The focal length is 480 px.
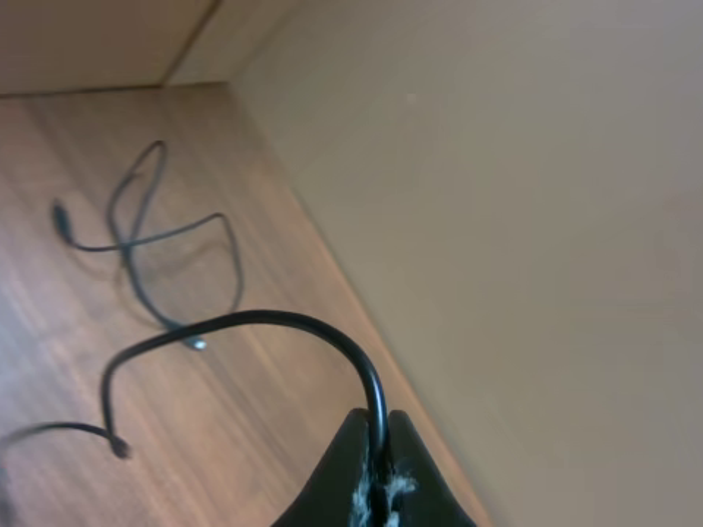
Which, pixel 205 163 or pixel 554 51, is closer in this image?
pixel 554 51

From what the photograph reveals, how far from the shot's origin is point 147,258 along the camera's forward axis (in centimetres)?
52.2

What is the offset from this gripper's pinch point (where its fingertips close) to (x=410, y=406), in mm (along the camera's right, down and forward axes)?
(83, 178, 605)

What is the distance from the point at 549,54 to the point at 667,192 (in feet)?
0.603

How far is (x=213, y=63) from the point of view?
0.641 m

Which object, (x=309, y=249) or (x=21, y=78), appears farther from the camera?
(x=309, y=249)

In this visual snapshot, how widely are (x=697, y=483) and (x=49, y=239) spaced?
755 mm

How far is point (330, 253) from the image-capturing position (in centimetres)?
71.3

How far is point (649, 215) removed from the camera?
470 mm

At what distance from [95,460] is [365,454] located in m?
0.431

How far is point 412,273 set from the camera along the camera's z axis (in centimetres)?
65.7

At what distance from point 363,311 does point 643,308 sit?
37.0 centimetres

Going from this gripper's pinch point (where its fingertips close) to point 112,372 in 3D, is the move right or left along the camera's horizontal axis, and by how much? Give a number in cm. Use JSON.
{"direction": "left", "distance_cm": 22.7}

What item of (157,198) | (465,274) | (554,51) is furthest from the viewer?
(465,274)

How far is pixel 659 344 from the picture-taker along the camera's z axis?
1.655 ft

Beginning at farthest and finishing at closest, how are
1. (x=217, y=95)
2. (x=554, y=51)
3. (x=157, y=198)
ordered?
(x=217, y=95)
(x=157, y=198)
(x=554, y=51)

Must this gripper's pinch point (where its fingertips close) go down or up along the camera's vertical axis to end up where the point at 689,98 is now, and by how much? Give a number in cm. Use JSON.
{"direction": "up", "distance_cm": 18.9}

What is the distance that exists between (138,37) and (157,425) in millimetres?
396

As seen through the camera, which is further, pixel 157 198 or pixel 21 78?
pixel 157 198

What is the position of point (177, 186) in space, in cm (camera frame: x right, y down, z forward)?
(-20.7, -9.2, 58.3)

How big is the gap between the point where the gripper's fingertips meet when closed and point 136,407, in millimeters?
429

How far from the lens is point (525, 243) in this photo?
0.554m

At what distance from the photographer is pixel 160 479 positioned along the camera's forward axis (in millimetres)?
446

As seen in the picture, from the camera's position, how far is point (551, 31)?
0.466 m

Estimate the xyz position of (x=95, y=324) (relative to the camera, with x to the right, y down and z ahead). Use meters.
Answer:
(-0.240, 0.057, 0.463)

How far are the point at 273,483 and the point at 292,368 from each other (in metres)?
0.132

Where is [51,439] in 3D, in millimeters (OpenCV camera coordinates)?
(-246, 146, 405)
